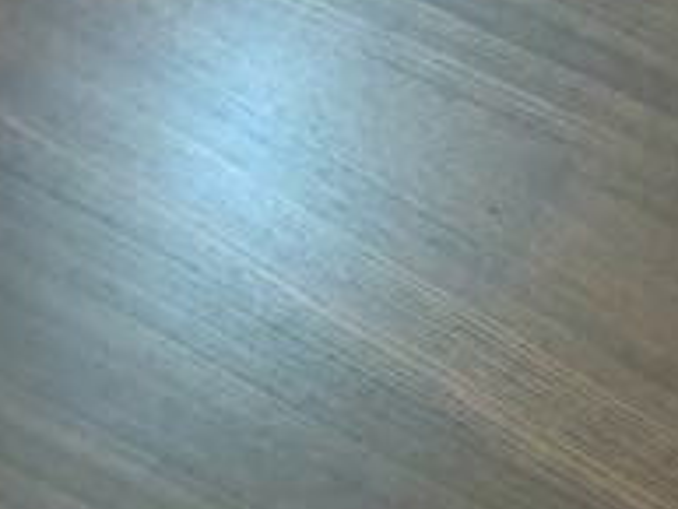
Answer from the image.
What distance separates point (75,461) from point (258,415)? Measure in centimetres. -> 7.2 centimetres
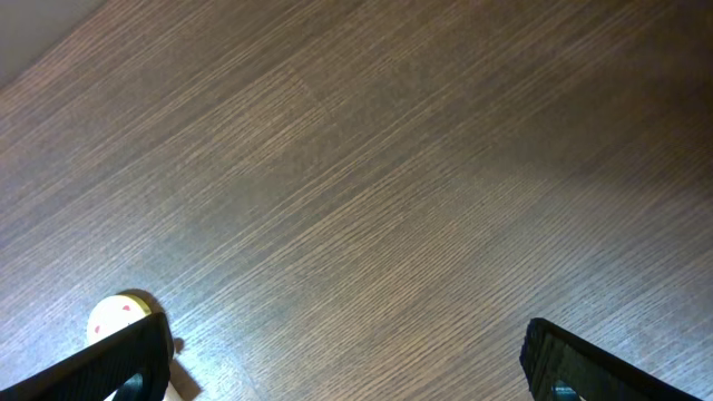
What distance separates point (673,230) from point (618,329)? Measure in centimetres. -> 8.0 centimetres
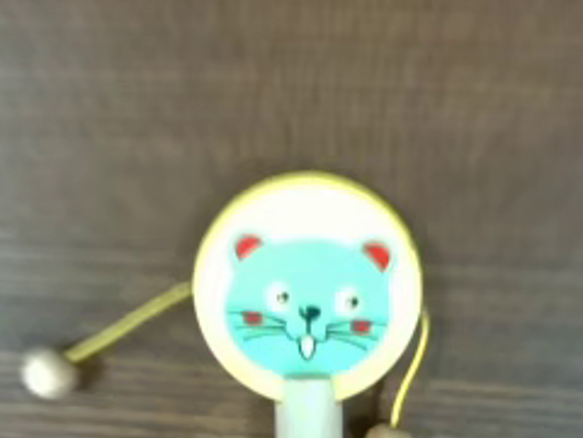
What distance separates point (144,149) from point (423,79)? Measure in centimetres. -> 6.7 centimetres
